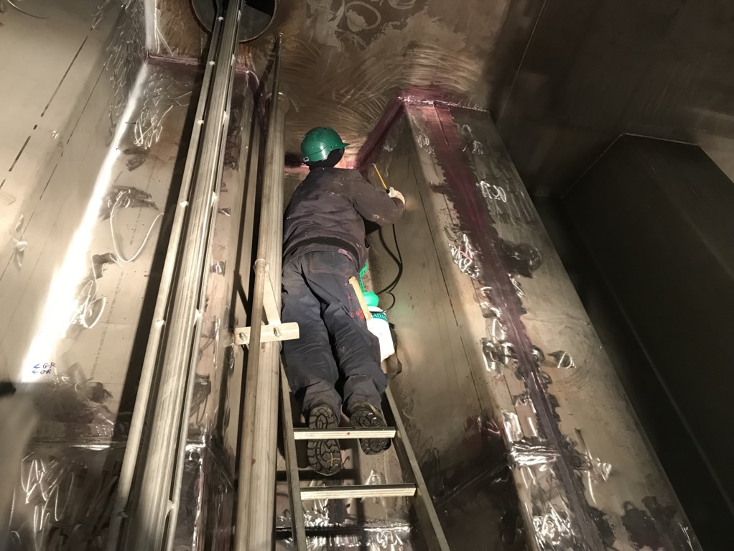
**Question:** From this photo, how wide is the dark work trousers?
A: 0.4 m
B: 1.2 m
C: 0.7 m
**Answer:** A

**Question:** Where along the depth axis is the worn leather work boot at 324,448, counting from the camera?
A: 4.0 m
B: 2.3 m
**Answer:** B

**Question:** How long is the worn leather work boot at 324,448, measured along its longest visible side?
A: 0.1 m
B: 0.2 m
C: 0.3 m
D: 0.4 m
**Answer:** C

**Question:** which one is more distant the dark work trousers or the green hard hat
A: the green hard hat
B: the dark work trousers
**Answer:** A

**Question:** Planning a pinch grasp: is the worn leather work boot at 324,448 narrower than the 0.07 m finger gap?
A: Yes
B: No
**Answer:** B

**Question:** Is the green hard hat more than 0.5 m wide, edge to edge?
A: No
B: Yes
**Answer:** A

